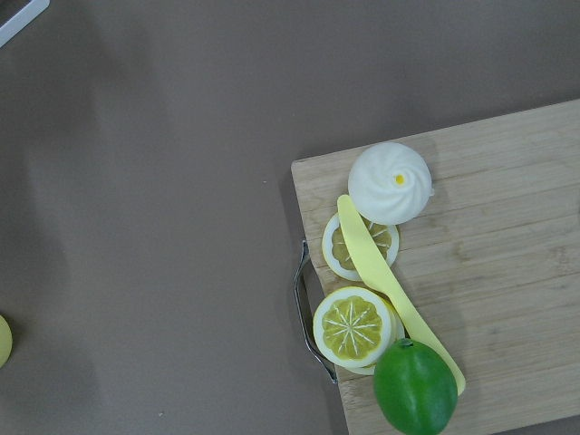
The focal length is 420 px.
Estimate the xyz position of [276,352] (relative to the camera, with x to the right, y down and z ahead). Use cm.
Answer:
(-1.1, 10.7, 34.0)

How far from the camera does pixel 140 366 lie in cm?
34.2

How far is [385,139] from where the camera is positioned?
13.40 inches

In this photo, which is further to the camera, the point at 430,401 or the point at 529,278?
the point at 529,278

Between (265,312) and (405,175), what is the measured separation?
15.4cm

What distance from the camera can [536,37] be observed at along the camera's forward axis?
1.112 feet

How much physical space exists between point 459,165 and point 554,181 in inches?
2.95

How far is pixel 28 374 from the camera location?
0.344 m

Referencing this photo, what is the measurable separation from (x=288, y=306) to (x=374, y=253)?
3.23 inches

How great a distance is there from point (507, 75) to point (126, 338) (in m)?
0.374

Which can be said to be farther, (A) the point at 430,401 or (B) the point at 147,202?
(B) the point at 147,202

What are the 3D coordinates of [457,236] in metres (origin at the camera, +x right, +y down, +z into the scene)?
(0.129, 0.013, 0.327)

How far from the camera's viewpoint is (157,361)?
1.121 feet

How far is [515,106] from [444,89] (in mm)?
58

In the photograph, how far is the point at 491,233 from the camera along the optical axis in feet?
1.070

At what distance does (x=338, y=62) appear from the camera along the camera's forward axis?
34.2cm

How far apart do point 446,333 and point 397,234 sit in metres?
0.086

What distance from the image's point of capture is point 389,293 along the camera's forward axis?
0.317m

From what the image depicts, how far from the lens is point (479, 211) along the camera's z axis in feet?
1.071

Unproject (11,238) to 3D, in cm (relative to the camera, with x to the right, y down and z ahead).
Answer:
(-22.9, 1.5, 34.5)

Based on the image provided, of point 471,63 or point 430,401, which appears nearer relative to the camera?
point 430,401
